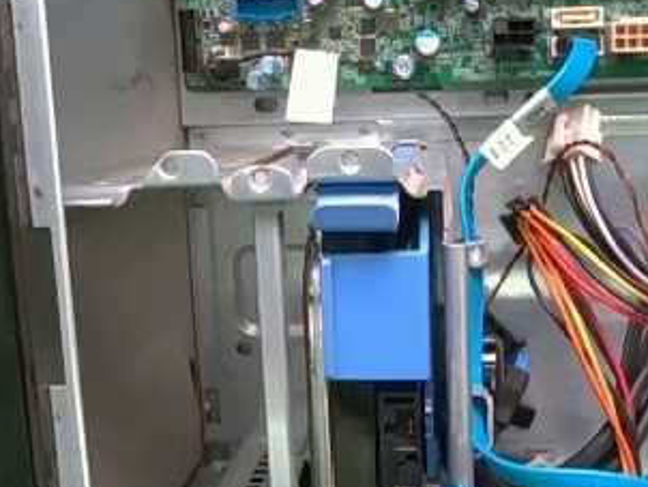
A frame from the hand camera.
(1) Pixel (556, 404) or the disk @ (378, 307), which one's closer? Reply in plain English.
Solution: From the camera's viewpoint, the closer of the disk @ (378, 307) and pixel (556, 404) is the disk @ (378, 307).
